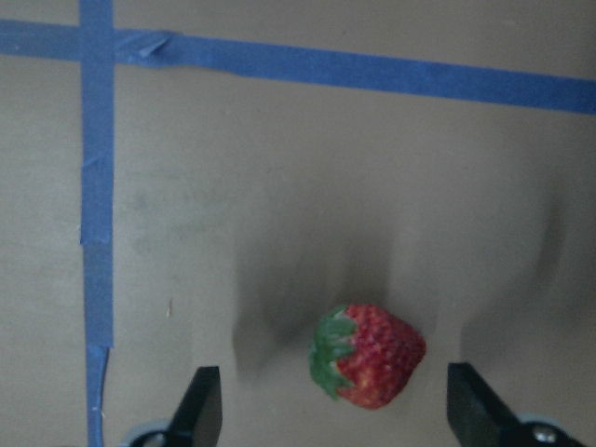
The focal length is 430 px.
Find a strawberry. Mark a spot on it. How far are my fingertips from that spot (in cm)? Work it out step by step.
Where the fingertips would meet: at (332, 380), depth ≈ 16.0 cm
Strawberry: at (365, 356), depth ≈ 12.7 cm
Forward = object depth - fingertip depth = 12.7 - 16.0 = -3.3 cm
Right of the fingertips ≈ 0.7 cm
Down from the fingertips ≈ -1.9 cm
Straight-line distance = √(forward² + right² + down²) = √((-3.3)² + 0.7² + (-1.9)²) = 3.9 cm
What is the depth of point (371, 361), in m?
0.127
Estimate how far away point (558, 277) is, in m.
0.148
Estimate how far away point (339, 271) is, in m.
0.148
